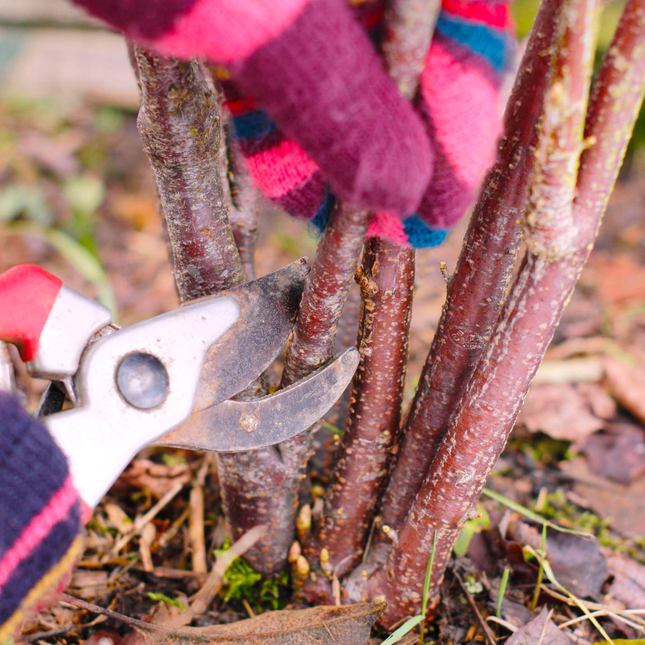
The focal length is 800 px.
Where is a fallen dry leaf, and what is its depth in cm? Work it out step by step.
Position in the image: (567, 557)
Edges: (512, 522), (604, 581)
Apparent span = sqrt((604 - 512)**2 + (581 - 522)**2) = 109 px
Real span ~ 3.9 cm
Distance = focal length * real span / apparent span = 800 * 3.9 / 109 = 28.6 cm
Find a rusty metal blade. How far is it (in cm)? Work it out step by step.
Position in the image: (266, 413)
Edges: (155, 444), (357, 366)
Apparent span = sqrt((357 - 155)**2 + (444 - 366)**2) = 217 px
Real span ~ 6.1 cm
Distance = focal length * real span / apparent span = 800 * 6.1 / 217 = 22.5 cm
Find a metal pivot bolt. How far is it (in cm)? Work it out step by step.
Position in the image: (143, 380)
Edges: (128, 354), (157, 406)
Apparent span = sqrt((157 - 128)**2 + (406 - 354)**2) = 60 px
Real span ~ 1.6 cm
Distance = focal length * real span / apparent span = 800 * 1.6 / 60 = 21.3 cm
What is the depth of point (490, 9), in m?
0.177
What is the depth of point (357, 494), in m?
0.262
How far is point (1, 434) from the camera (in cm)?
19.0
